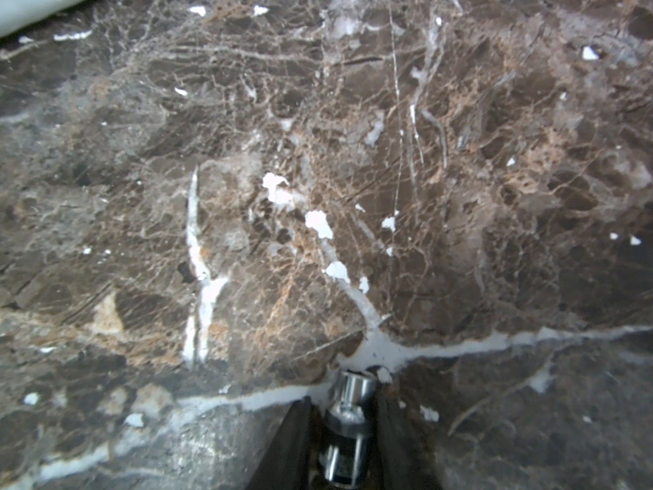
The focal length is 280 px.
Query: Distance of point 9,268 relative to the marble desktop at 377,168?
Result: Roughly 15.1cm
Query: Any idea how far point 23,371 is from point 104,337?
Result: Roughly 3.1cm
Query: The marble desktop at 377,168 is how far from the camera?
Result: Roughly 11.5cm
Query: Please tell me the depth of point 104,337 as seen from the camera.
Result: Roughly 10.9cm
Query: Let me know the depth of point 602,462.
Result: Roughly 8.9cm
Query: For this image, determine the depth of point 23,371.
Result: Roughly 10.8cm
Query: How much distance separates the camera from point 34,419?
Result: Roughly 10.5cm
